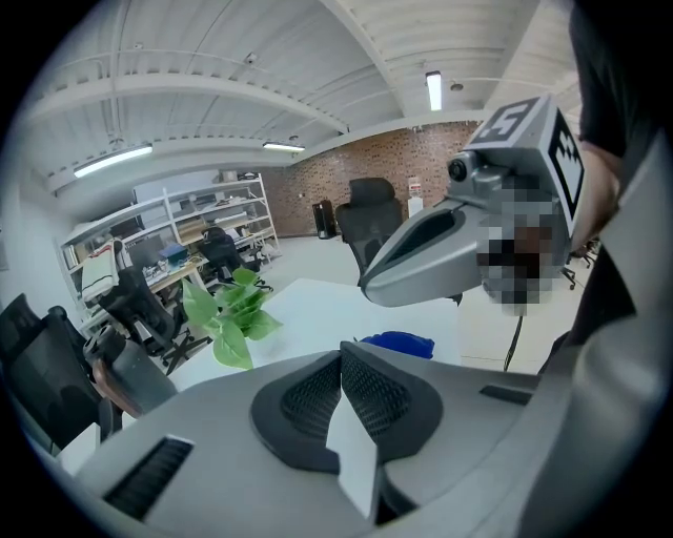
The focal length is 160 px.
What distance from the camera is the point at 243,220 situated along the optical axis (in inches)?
110.08

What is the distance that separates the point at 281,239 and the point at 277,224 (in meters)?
0.588

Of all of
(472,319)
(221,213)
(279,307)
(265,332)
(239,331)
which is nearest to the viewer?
(239,331)

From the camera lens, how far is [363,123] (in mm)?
3040

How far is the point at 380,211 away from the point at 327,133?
3907 millimetres

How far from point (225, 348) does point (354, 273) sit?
2.147 m

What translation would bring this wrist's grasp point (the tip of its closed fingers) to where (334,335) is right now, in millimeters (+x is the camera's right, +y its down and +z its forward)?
(-18, 114, 256)

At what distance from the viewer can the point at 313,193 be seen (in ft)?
14.190

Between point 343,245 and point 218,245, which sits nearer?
point 218,245

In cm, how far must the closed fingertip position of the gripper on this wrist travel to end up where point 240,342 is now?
17.8

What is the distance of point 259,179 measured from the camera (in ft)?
9.404

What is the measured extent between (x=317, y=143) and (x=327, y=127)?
0.698m

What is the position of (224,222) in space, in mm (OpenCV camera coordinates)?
(-2083, -816, 2481)

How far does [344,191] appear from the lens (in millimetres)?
3930

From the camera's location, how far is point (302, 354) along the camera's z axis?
1.073 feet

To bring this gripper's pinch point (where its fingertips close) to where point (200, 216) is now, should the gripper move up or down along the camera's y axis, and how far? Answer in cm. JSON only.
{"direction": "up", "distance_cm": 92.0}

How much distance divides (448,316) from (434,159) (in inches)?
151.63

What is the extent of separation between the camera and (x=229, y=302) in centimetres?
28.0

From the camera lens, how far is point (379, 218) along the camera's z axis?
97.3 centimetres

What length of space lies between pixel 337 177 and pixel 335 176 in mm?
43

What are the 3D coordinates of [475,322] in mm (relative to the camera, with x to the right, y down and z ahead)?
(1305, 528, 1196)

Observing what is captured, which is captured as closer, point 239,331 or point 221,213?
point 239,331

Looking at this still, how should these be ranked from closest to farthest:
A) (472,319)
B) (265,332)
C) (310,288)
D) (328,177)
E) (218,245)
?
(265,332), (310,288), (472,319), (218,245), (328,177)

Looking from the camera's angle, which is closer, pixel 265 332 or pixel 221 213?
pixel 265 332

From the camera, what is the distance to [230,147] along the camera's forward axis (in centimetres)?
243.0

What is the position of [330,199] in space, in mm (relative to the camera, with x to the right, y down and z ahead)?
(-224, -1868, 4170)

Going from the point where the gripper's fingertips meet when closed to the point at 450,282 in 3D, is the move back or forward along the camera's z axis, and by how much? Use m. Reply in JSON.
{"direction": "back", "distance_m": 0.025}
